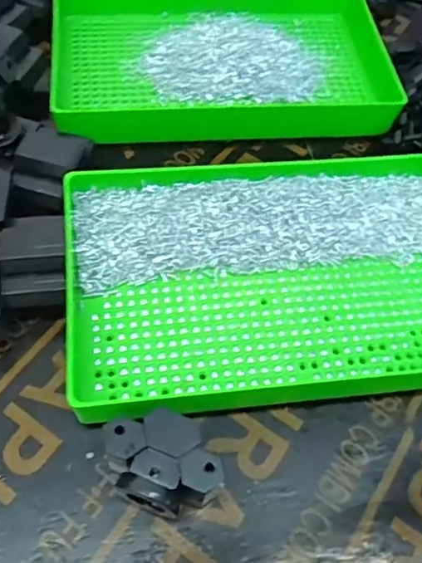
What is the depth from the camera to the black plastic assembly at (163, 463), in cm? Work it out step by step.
Edge pixels: (143, 417), (178, 515)
Real size parallel to the image plane ≈ 5.0 cm
Apparent size = sqrt((178 - 143)^2 + (515 - 417)^2) = 104 px
Focal length ≈ 570 px
Distance from the camera = focal length * real size / apparent size = 570 * 5.0 / 104 = 27.4 cm
